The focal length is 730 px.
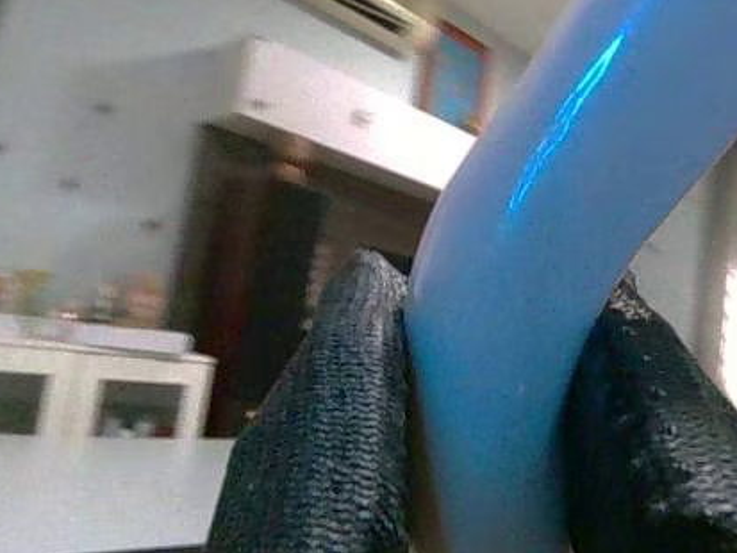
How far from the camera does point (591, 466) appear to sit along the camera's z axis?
0.219 feet

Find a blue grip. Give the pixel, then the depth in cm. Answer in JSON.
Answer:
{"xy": [571, 170], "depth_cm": 7.1}

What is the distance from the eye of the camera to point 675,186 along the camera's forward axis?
2.89 inches

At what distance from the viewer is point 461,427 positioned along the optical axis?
77 mm

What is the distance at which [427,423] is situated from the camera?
7.8cm

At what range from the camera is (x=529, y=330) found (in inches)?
2.90

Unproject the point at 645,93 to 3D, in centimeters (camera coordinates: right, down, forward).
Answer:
(2.8, -1.8, 7.0)

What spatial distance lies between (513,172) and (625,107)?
0.042 feet

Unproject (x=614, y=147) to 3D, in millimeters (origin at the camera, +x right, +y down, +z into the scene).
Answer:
(25, -13, 71)

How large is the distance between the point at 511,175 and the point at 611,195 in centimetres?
1.0

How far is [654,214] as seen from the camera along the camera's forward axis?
7.4 centimetres

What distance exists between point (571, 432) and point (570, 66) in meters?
0.04

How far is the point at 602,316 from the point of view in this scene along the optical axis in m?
0.08

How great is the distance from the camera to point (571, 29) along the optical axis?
0.241ft
